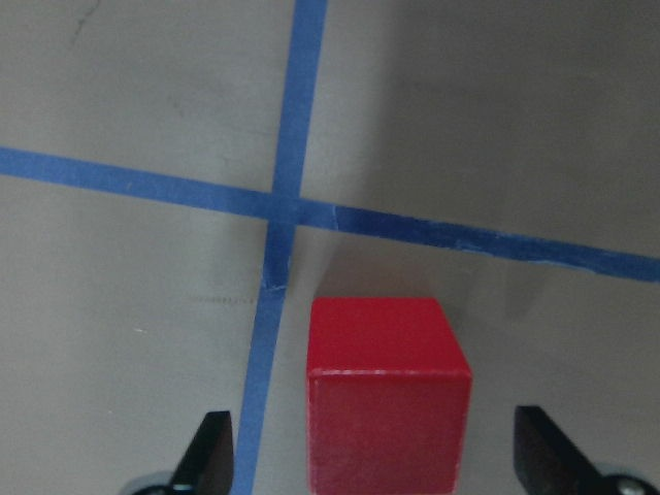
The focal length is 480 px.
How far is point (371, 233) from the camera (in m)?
0.180
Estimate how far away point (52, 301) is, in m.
0.188
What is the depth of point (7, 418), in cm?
20.7
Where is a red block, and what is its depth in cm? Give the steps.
Pixel: (390, 376)
Edge pixels: (307, 396), (468, 396)
Apparent size = 468 - 307 = 161 px
Physical size ≈ 4.8 cm
Depth = focal length * physical size / apparent size = 480 * 4.8 / 161 = 14.3 cm
